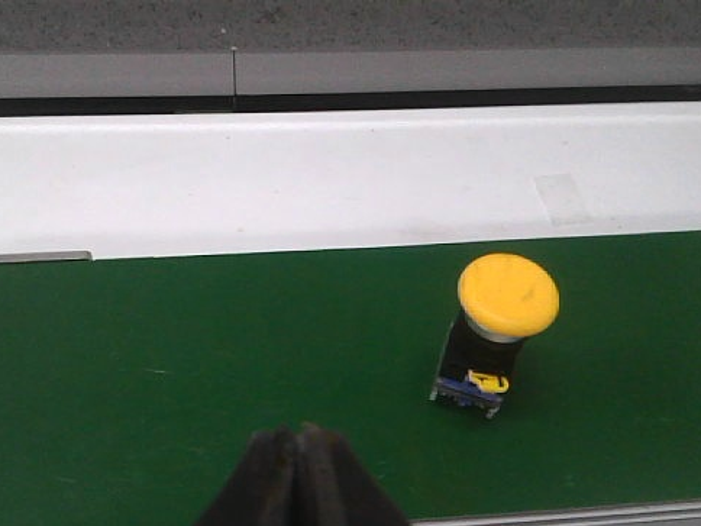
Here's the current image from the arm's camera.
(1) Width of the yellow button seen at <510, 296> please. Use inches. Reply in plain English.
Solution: Just about 1.5 inches.
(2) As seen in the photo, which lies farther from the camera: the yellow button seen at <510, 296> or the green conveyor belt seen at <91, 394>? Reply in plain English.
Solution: The green conveyor belt lies farther out.
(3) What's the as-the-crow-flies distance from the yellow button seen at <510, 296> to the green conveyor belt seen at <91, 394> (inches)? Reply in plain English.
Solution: approx 7.4 inches
